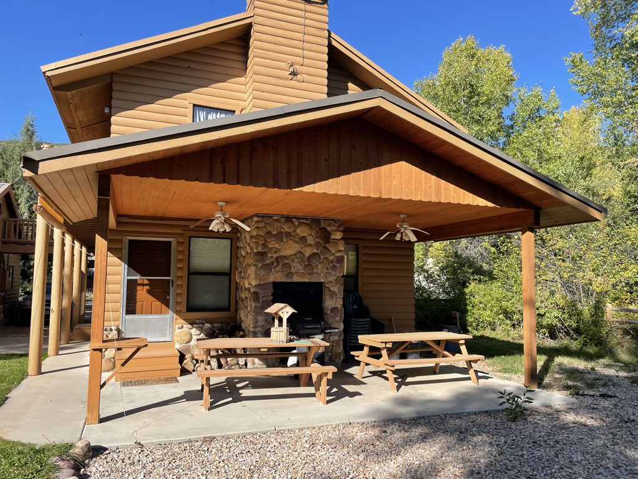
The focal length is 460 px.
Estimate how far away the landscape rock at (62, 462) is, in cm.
359.4
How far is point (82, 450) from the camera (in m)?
3.854
